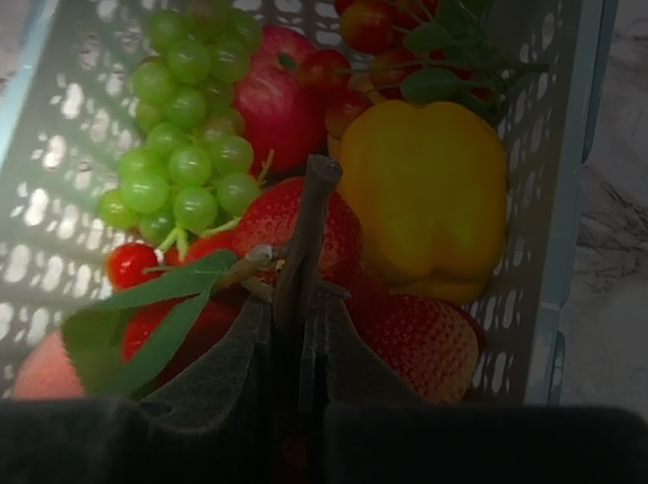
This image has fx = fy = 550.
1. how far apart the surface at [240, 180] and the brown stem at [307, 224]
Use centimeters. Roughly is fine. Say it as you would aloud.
Thirteen centimetres
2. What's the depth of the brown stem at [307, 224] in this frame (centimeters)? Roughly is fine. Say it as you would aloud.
Eleven centimetres
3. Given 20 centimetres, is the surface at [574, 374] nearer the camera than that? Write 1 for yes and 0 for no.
0
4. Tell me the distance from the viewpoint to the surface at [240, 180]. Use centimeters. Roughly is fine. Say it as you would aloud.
Twenty-three centimetres
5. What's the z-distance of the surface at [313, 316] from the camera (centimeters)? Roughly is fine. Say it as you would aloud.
Twelve centimetres
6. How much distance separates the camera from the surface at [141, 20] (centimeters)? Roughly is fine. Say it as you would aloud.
Twenty-four centimetres
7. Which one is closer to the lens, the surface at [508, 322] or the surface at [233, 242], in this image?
The surface at [233, 242]
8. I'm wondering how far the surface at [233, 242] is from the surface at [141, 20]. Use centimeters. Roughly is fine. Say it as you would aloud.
Fourteen centimetres
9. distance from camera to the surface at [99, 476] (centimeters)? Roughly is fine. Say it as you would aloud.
Four centimetres
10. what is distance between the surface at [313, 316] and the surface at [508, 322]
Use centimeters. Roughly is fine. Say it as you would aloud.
Ten centimetres
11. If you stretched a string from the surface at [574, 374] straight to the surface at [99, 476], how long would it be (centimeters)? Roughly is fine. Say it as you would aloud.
Thirty-four centimetres
